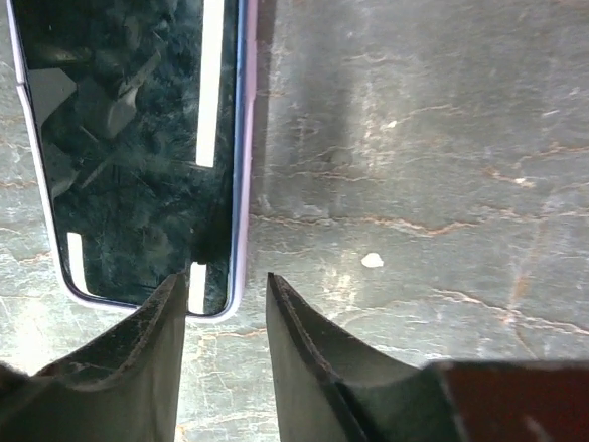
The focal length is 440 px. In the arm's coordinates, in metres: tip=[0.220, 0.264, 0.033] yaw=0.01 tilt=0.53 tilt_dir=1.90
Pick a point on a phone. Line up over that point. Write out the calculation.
Phone: at (134, 59)
Where the gripper would land: (233, 264)
Offset right in the picture ≈ -0.030 m
Offset up in the picture ≈ 0.072 m
Picture right, in the arm's axes = (cos(yaw), sin(yaw)) = (cos(0.01), sin(0.01)) = (1.000, 0.010)
Picture up, in the arm's axes = (-sin(yaw), cos(yaw)) = (-0.010, 1.000)
Move = offset right × picture right + offset up × picture up = -0.030 × (1.000, 0.010) + 0.072 × (-0.010, 1.000) = (-0.031, 0.072) m
Target = tip + move = (0.220, 0.264) + (-0.031, 0.072) = (0.189, 0.336) m
Length of the move = √((-0.031)² + 0.072²) = 0.078 m
Already lined up (within 0.02 m)? 0.078 ≥ 0.02, so no
